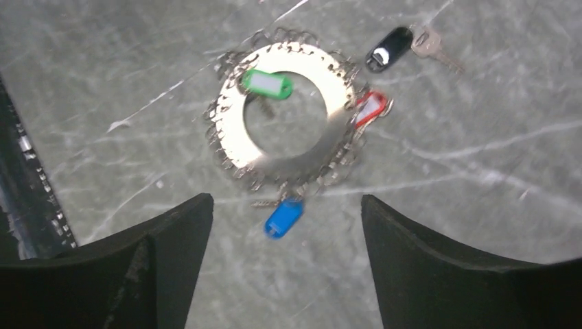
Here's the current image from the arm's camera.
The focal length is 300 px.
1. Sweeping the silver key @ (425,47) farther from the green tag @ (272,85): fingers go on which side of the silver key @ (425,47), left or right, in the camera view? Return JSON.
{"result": "left"}
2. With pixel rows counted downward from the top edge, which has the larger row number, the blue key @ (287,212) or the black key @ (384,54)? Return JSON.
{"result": "the blue key"}
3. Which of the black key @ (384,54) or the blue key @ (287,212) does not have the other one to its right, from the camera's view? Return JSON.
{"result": "the black key"}
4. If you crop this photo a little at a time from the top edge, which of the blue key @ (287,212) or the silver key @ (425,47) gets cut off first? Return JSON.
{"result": "the silver key"}
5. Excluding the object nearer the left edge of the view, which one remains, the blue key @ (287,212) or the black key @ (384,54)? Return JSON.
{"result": "the black key"}
